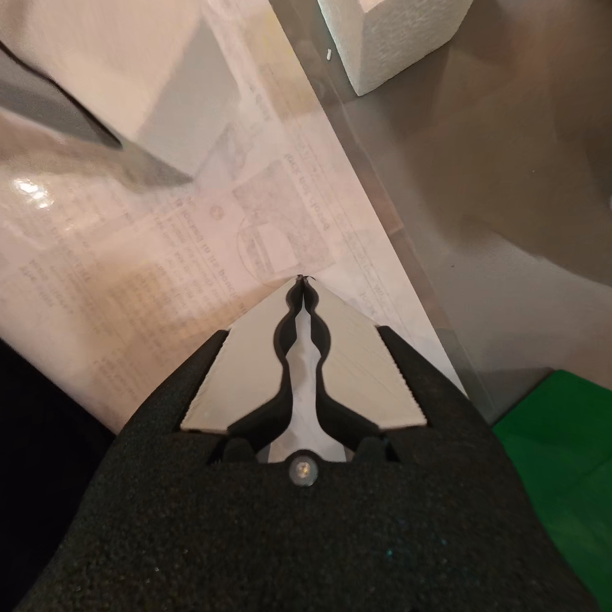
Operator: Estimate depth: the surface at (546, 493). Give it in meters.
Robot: roughly 0.108 m
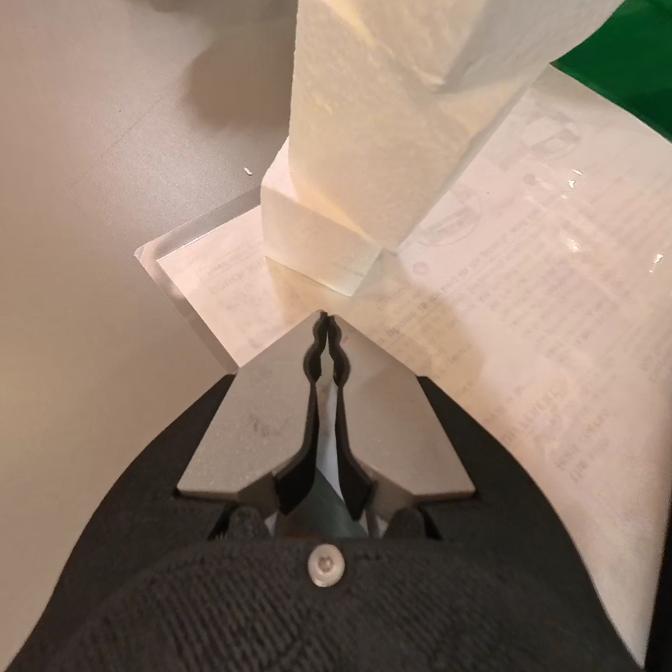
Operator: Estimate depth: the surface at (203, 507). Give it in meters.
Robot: roughly 0.060 m
